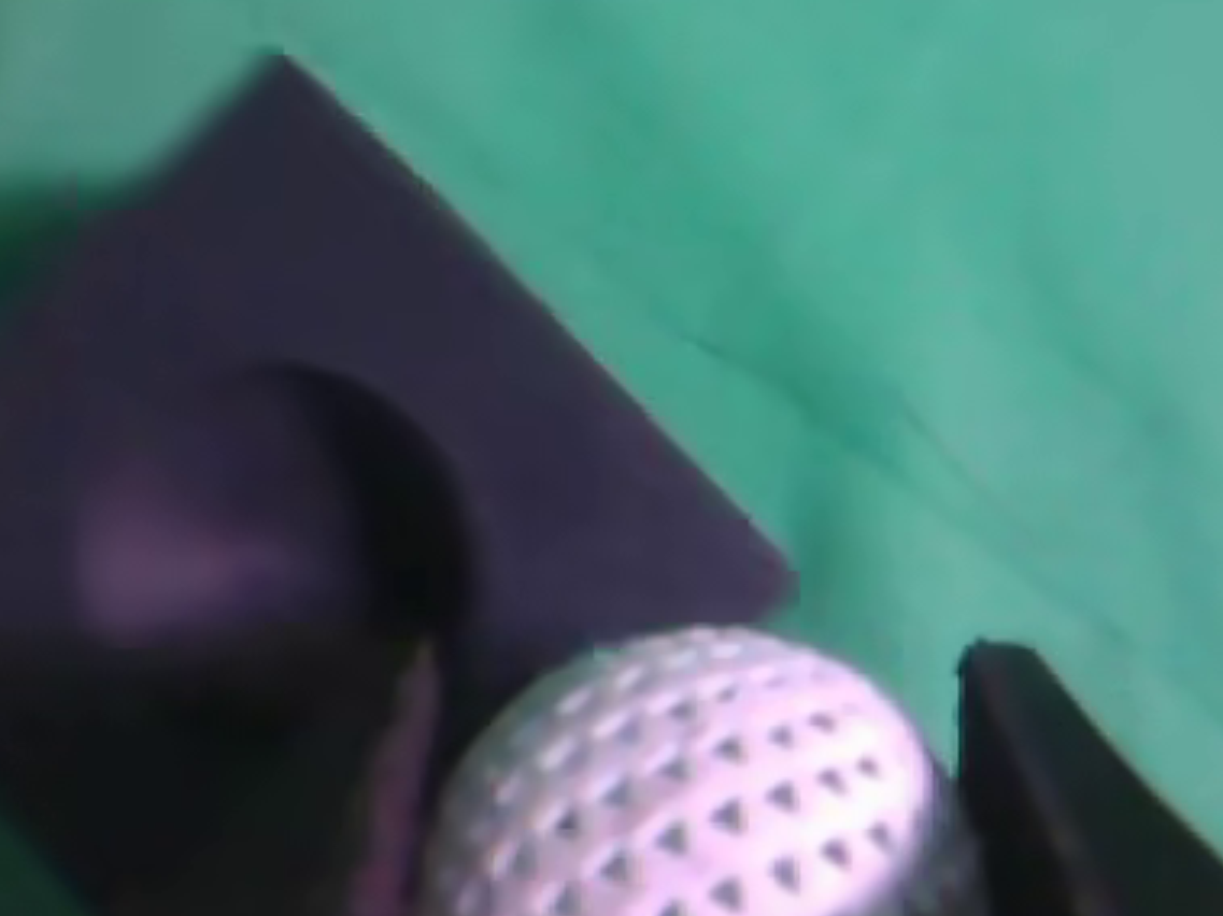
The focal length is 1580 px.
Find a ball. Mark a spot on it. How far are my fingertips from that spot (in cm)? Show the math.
Where the fingertips would meet: at (689, 638), depth: about 12.1 cm
Ball: at (705, 885), depth: about 9.3 cm
Ahead = object depth - fingertip depth = 9.3 - 12.1 = -2.8 cm
Right of the fingertips: about 0.1 cm
Down from the fingertips: about 0.8 cm
Total distance = sqrt(ahead^2 + right^2 + down^2) = sqrt((-2.8)^2 + 0.1^2 + 0.8^2) = 2.9 cm
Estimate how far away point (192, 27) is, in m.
0.27
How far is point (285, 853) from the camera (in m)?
0.09
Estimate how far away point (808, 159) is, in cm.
26.5
